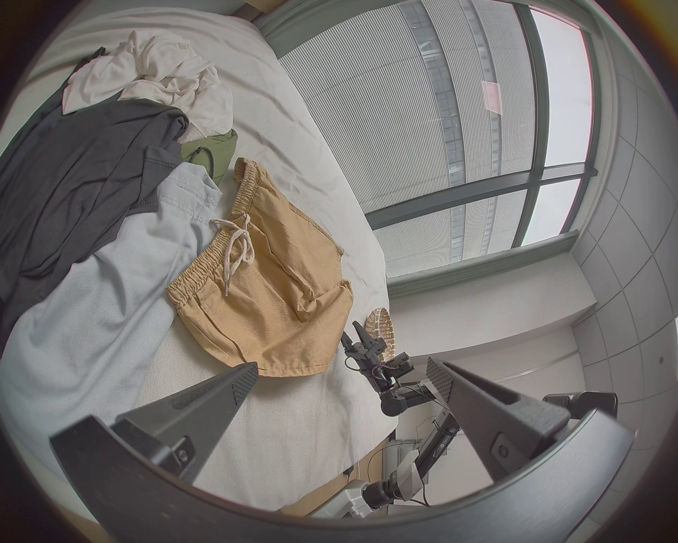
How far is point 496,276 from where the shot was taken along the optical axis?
1831 mm

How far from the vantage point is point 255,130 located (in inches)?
14.00

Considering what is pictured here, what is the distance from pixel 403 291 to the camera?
86.00 inches

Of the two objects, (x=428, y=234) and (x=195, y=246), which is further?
(x=428, y=234)

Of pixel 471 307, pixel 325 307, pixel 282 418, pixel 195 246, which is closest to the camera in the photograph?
pixel 195 246

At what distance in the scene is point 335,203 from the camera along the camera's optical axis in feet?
2.58

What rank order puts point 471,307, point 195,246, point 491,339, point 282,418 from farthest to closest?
point 471,307
point 491,339
point 282,418
point 195,246

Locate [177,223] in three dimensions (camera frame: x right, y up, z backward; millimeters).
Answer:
(-194, 59, -169)

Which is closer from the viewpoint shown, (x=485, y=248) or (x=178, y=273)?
(x=178, y=273)

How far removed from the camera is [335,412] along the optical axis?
0.41 metres

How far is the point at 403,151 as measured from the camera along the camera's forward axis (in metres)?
1.12

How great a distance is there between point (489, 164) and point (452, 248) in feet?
3.01

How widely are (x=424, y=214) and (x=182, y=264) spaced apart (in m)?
1.59

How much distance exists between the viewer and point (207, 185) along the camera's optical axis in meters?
0.22

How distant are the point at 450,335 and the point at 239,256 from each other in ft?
7.29

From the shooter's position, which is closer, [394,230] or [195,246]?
[195,246]

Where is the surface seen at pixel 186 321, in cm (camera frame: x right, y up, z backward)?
(-17.6, -5.7, -16.7)

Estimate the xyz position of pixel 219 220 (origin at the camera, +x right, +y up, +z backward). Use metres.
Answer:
(-0.175, 0.075, -0.230)

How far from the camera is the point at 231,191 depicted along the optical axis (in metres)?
0.28

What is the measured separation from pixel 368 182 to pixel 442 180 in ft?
2.03

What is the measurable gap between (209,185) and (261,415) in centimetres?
37.0

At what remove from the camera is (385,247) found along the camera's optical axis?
5.953 ft

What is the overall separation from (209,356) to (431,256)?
2.07 metres
